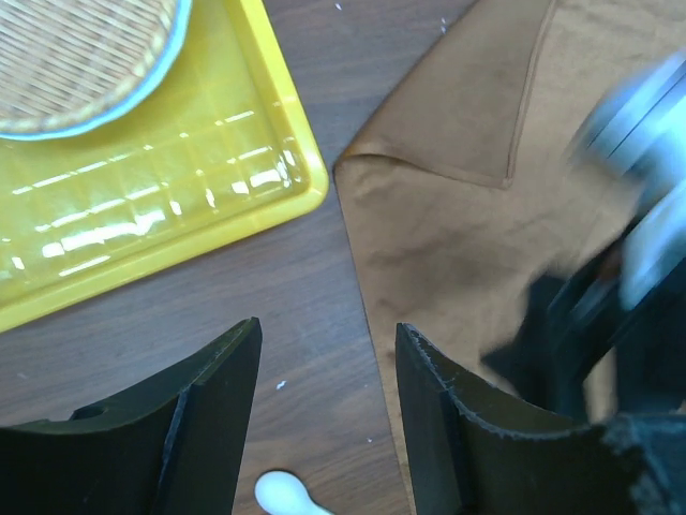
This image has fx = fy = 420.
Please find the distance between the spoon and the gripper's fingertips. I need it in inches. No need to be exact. 9
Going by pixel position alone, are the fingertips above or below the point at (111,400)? above
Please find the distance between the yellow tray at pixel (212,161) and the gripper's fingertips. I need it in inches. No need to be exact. 8
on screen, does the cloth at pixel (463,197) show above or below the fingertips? above
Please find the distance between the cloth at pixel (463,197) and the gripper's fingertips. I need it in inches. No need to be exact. 9
